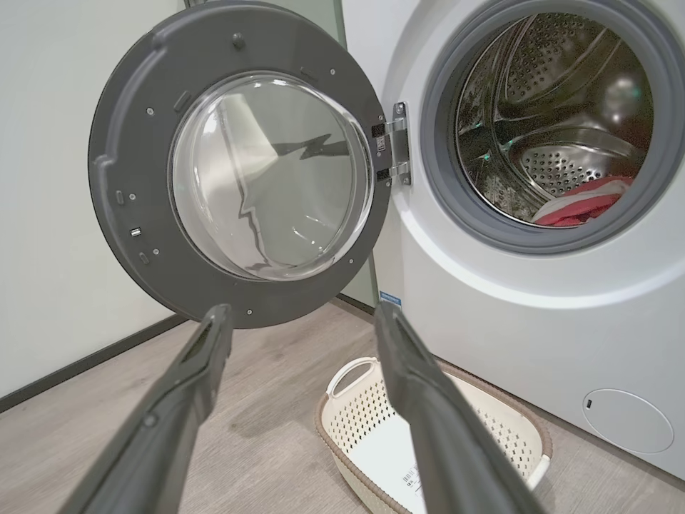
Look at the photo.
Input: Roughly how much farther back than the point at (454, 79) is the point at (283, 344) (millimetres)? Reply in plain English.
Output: It's 432 millimeters farther away.
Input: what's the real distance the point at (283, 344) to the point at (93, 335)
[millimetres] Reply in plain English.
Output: About 621 millimeters, straight-line.
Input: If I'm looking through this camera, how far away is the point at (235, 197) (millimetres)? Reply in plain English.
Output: 445 millimeters.
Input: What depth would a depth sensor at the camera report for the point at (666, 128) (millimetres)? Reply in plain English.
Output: Somewhere near 381 millimeters.
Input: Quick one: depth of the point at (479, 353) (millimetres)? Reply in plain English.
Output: 702 millimeters or so.
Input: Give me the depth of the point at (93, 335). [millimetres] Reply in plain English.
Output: Close to 1012 millimeters.
